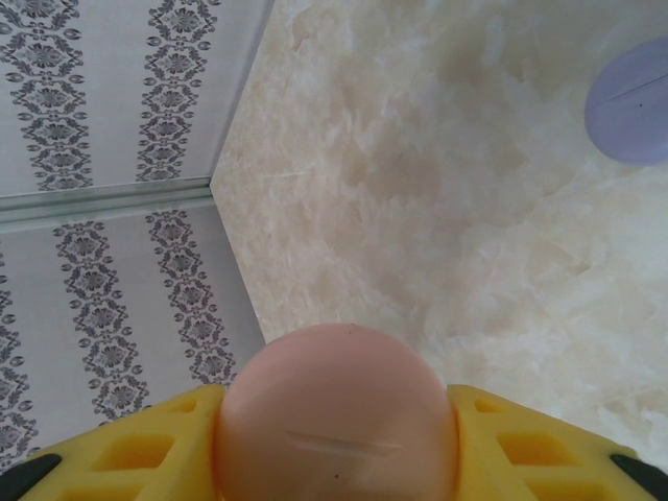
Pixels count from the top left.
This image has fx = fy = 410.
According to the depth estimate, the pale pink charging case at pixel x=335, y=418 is 7.7 cm from the camera.
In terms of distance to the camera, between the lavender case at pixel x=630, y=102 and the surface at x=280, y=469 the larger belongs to the lavender case at pixel x=630, y=102.
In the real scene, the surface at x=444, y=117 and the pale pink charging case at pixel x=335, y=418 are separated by 24.0 cm, point to point.
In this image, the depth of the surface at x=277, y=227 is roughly 51.1 cm.
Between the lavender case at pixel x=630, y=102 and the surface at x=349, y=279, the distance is 27.2 cm.
